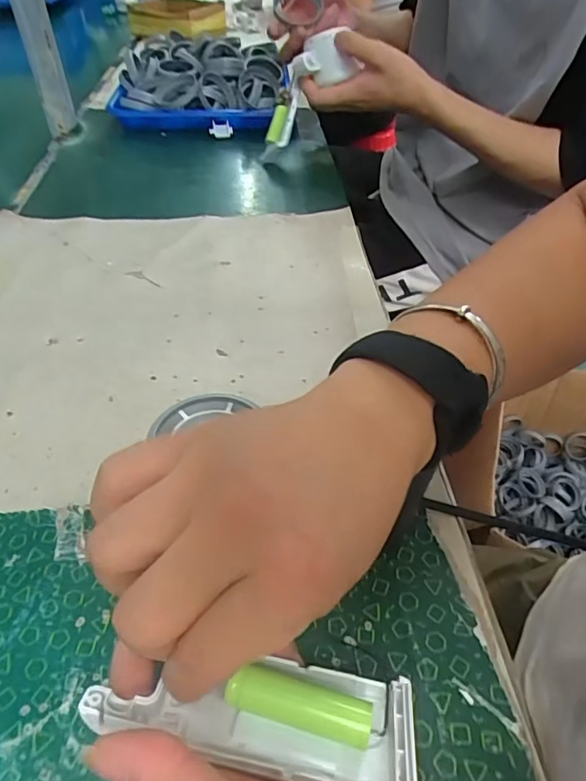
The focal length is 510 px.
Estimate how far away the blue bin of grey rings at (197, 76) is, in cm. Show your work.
Edge pixels: (119, 73), (288, 82)
Real size ≈ 24.9 cm
Apparent size = √((288 - 119)² + (82 - 73)²) = 169 px
Depth = focal length · real size / apparent size = 510 · 24.9 / 169 = 75.1 cm
